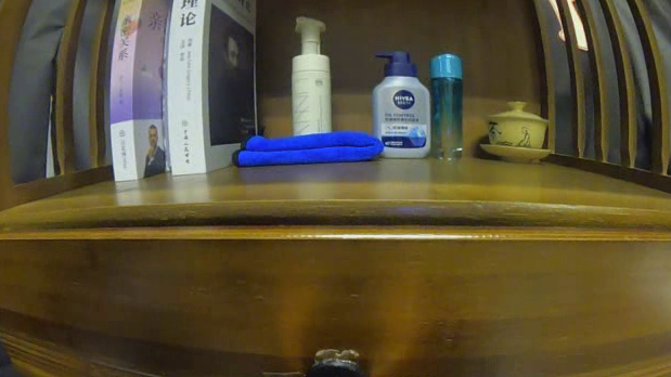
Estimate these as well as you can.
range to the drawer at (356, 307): 125 mm.
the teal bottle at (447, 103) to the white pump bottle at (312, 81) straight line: 146 mm.
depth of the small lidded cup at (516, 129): 356 mm.
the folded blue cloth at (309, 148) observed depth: 323 mm.
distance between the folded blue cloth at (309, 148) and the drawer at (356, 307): 220 mm.
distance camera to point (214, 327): 133 mm.
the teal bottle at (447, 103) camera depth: 369 mm.
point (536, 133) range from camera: 353 mm.
